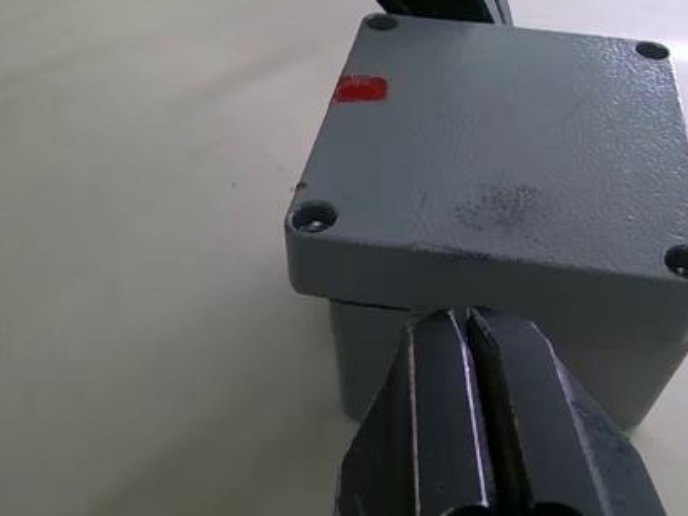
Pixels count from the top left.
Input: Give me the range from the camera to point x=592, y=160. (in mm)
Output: 114 mm
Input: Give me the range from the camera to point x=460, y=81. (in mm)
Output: 136 mm
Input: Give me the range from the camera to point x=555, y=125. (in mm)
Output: 123 mm
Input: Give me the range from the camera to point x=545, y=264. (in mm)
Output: 96 mm
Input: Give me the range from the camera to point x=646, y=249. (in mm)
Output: 98 mm
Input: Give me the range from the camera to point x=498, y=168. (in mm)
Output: 114 mm
